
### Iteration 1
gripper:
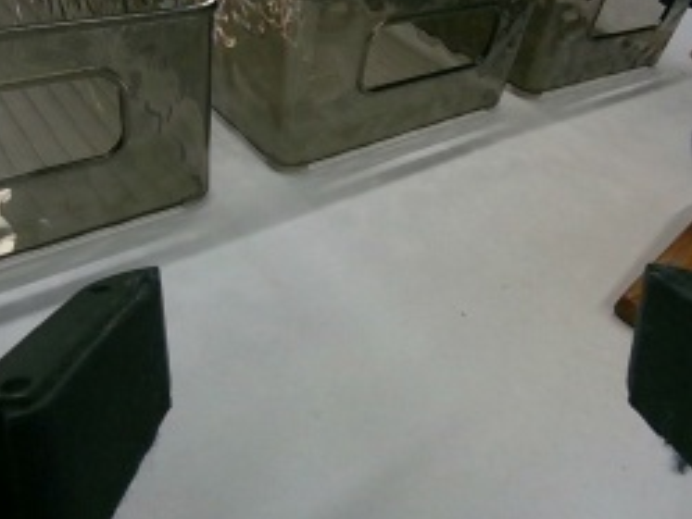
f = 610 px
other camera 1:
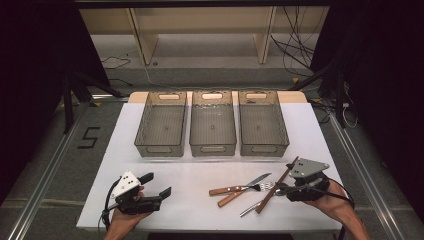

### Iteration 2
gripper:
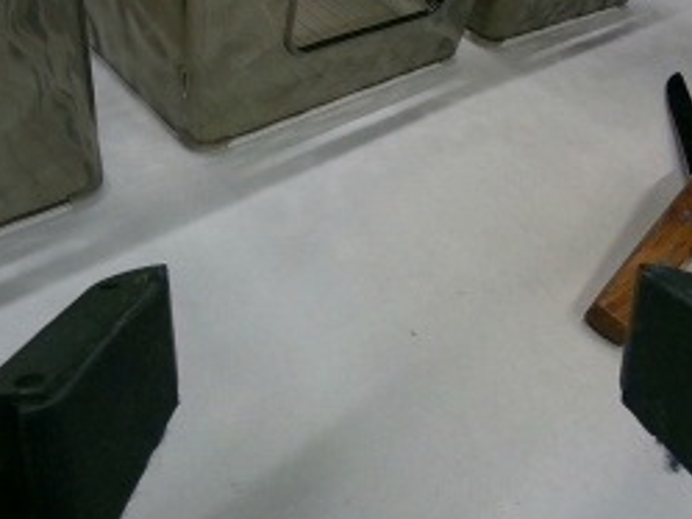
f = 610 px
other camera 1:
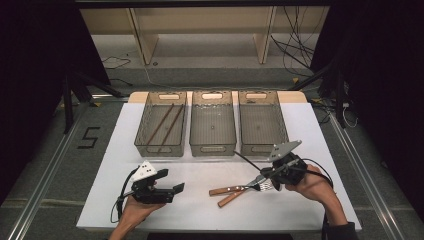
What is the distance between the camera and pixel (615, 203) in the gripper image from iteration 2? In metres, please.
0.242

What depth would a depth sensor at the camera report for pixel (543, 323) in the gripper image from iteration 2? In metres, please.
0.193

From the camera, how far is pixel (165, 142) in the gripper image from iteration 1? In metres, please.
0.208

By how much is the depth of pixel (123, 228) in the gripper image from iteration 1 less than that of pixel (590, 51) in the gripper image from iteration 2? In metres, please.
0.110

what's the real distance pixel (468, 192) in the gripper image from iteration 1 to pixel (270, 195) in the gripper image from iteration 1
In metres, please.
0.088

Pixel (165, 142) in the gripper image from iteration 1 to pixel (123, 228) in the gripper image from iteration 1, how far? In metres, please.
0.036

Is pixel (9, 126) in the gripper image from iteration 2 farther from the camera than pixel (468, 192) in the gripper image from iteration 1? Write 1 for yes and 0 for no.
0

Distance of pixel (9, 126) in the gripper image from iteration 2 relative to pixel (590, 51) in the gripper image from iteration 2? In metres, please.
0.291

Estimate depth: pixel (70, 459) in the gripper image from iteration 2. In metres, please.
0.064

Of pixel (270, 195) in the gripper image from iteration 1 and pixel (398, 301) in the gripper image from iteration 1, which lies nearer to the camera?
pixel (398, 301) in the gripper image from iteration 1

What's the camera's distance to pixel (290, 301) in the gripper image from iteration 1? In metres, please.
0.205

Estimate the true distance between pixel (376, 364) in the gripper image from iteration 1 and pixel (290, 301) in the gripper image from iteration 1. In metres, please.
0.037

